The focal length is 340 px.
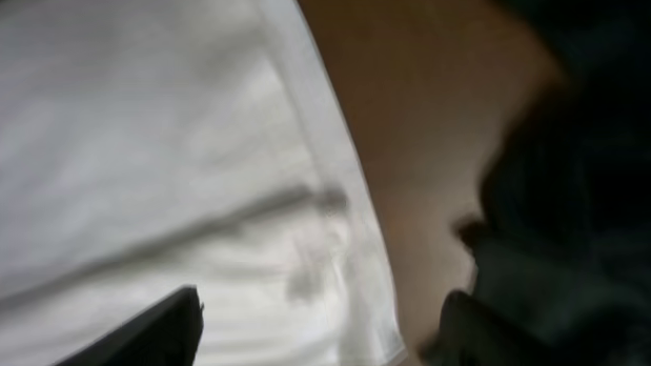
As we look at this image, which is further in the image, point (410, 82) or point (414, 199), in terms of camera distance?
point (414, 199)

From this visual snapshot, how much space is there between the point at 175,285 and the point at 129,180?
76 mm

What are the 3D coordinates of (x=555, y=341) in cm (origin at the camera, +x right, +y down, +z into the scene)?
(15.3, 10.5, 22.7)

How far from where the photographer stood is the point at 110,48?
18.2 centimetres

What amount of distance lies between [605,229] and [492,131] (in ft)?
0.247

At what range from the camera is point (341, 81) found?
0.187 meters

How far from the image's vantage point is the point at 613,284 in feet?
0.667

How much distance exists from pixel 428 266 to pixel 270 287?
0.105m

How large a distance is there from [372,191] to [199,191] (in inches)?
4.16

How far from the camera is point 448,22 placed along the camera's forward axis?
0.583 feet

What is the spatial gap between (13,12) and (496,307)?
33.1 cm

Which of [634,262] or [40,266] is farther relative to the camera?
[40,266]

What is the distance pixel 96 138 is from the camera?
0.647ft

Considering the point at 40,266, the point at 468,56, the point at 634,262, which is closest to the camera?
the point at 468,56

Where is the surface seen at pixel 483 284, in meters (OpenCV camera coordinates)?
(0.103, 0.067, 0.224)

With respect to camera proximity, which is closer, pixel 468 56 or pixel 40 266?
pixel 468 56

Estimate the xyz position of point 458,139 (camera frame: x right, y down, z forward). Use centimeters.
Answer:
(7.6, -2.5, 19.7)

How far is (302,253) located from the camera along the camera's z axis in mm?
220

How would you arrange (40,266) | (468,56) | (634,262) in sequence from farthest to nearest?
(40,266) > (634,262) > (468,56)

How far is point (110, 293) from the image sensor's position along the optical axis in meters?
0.230

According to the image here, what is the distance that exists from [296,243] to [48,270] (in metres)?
0.168

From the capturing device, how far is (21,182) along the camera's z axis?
206mm

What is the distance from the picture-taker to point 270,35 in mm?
180
